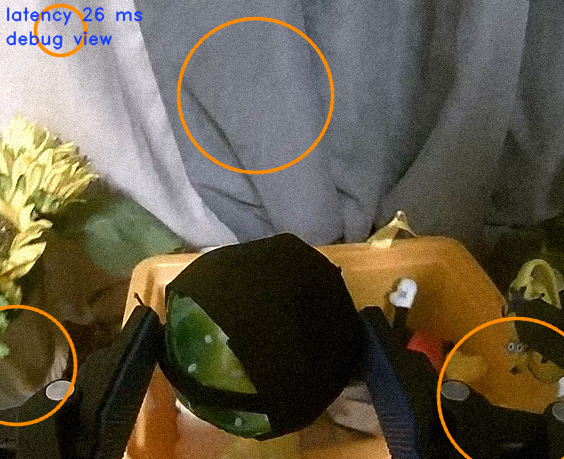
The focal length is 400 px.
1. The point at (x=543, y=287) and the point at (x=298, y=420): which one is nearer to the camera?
The point at (x=298, y=420).
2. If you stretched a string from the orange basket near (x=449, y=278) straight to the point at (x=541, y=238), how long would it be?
21.9 centimeters.
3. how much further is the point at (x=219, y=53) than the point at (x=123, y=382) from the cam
19.2 centimeters.
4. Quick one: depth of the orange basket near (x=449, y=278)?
34.5 centimeters.
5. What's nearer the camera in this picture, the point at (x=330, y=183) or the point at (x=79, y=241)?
The point at (x=79, y=241).
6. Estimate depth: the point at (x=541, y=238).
45.0 centimeters.
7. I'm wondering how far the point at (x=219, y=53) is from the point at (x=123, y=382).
25.5 centimeters.
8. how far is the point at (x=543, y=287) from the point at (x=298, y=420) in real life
12.0 centimeters.
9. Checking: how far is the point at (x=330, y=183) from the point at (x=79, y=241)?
22.3 centimeters.
